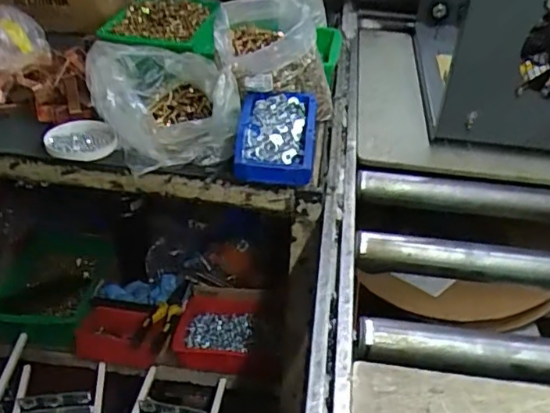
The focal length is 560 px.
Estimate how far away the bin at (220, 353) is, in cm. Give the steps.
Edges: (179, 362), (257, 294)
Real size ~ 18.5 cm
Size in the image = sqrt((257 - 179)**2 + (362 - 294)**2) = 103 px
Distance from the camera = focal length * real size / size in the image = 560 * 18.5 / 103 = 100.6 cm
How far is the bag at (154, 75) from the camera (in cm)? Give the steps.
Edges: (90, 100), (240, 100)
Real size ~ 20.8 cm
Size in the image = 240 - 90 = 150 px
Distance from the camera = focal length * real size / size in the image = 560 * 20.8 / 150 = 77.7 cm
